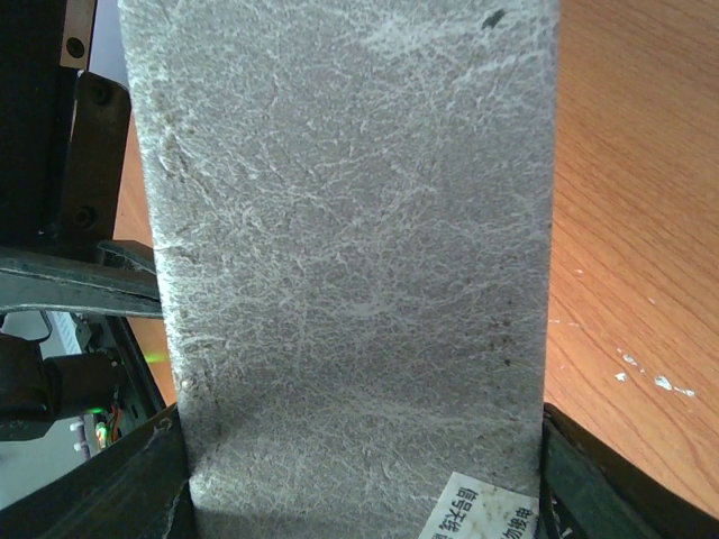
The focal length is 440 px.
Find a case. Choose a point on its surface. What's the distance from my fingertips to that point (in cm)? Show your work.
Where the fingertips would meet: pixel (366, 417), depth ~ 9.6 cm
Case: pixel (360, 258), depth ~ 6.9 cm
Ahead = object depth - fingertip depth = 6.9 - 9.6 = -2.7 cm
Right of the fingertips ~ -0.1 cm
Down from the fingertips ~ -3.4 cm
Total distance = sqrt(ahead**2 + right**2 + down**2) = sqrt((-2.7)**2 + (-0.1)**2 + (-3.4)**2) = 4.3 cm
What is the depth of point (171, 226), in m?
0.069
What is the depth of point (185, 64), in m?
0.064
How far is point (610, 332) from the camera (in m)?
0.212
